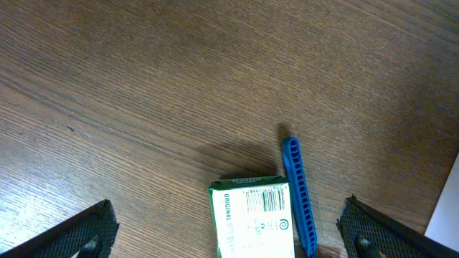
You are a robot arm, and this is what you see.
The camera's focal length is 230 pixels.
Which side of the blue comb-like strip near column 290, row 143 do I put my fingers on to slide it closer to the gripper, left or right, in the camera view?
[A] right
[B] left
A
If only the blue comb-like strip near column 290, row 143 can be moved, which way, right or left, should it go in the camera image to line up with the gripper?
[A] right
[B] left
B
